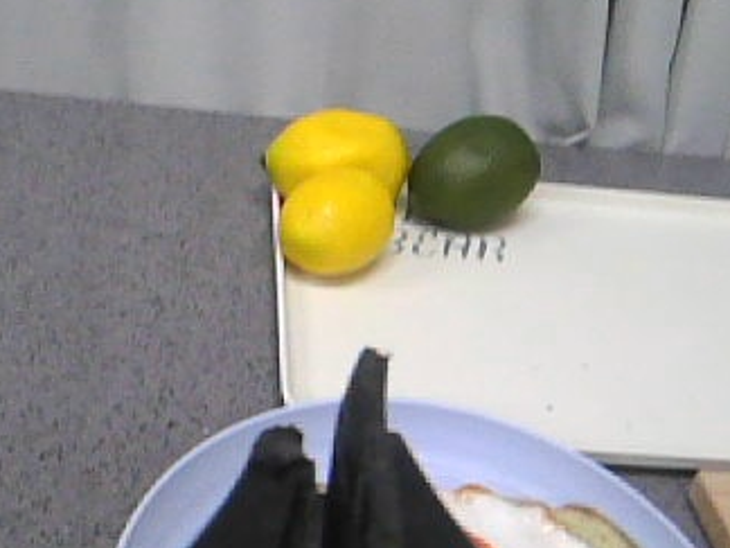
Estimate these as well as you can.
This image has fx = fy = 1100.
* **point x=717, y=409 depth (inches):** 22.1
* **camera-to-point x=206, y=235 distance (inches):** 24.9
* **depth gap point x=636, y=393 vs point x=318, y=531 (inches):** 17.6
